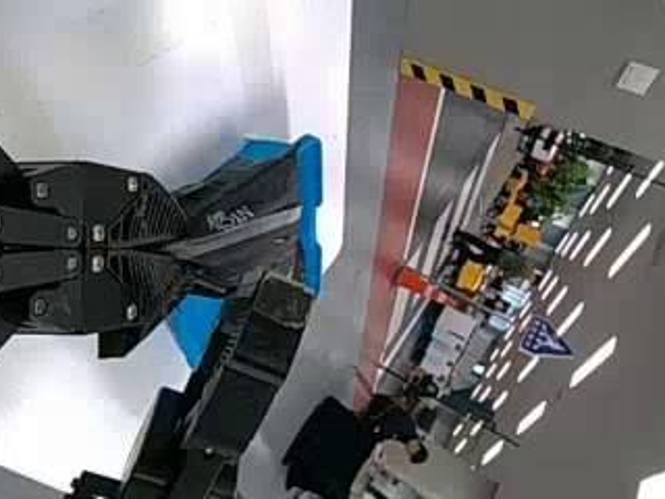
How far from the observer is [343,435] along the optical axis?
14.922 ft

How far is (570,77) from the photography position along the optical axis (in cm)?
216.7

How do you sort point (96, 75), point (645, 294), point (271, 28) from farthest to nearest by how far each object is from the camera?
point (645, 294) > point (271, 28) > point (96, 75)

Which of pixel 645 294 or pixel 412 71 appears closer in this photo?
pixel 412 71

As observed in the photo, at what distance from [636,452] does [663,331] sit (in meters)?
1.255

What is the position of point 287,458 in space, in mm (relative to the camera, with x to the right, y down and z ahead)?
(-462, 2157, 4623)

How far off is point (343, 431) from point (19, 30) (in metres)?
4.744

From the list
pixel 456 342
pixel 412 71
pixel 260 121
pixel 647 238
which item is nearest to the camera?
pixel 260 121

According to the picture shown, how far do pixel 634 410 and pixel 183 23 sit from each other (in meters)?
5.209

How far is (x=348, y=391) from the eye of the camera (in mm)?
5914

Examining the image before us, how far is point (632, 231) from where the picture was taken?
6.516 meters

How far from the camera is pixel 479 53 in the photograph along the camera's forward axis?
7.677 ft

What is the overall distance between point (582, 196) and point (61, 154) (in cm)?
1104.9

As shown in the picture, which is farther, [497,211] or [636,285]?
[497,211]

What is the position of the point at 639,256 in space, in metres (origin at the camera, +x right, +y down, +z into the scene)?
(3.961, 0.094, 5.801)

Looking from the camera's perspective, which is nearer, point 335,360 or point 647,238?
point 335,360

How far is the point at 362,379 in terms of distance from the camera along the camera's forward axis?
5.774m

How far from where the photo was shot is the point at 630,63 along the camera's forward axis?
6.527 feet

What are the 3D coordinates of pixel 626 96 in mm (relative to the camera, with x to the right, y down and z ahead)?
(1369, -713, 2084)

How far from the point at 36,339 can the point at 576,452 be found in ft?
19.112

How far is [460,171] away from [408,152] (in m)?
2.111

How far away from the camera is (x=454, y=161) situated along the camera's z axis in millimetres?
4971

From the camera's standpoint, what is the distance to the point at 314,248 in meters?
0.645
